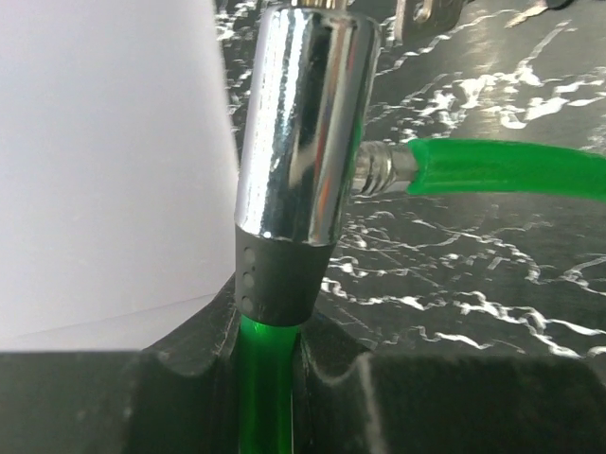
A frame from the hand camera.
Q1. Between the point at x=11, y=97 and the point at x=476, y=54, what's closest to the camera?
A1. The point at x=476, y=54.

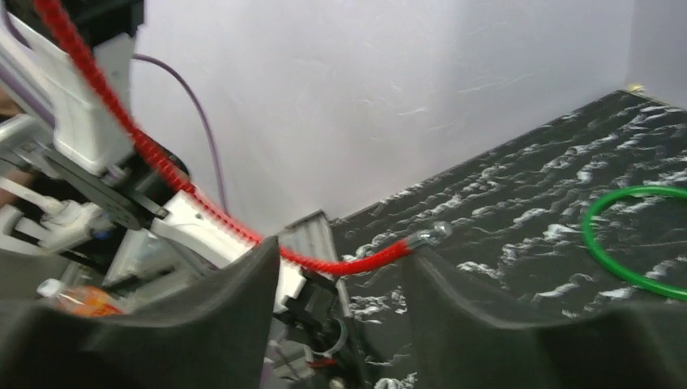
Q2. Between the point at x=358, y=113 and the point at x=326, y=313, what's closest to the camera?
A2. The point at x=326, y=313.

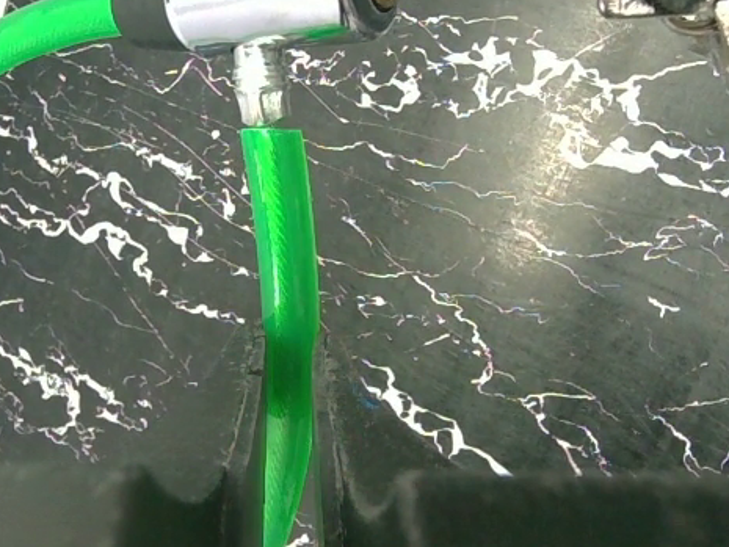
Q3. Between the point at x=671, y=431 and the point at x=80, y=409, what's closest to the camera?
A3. The point at x=671, y=431.

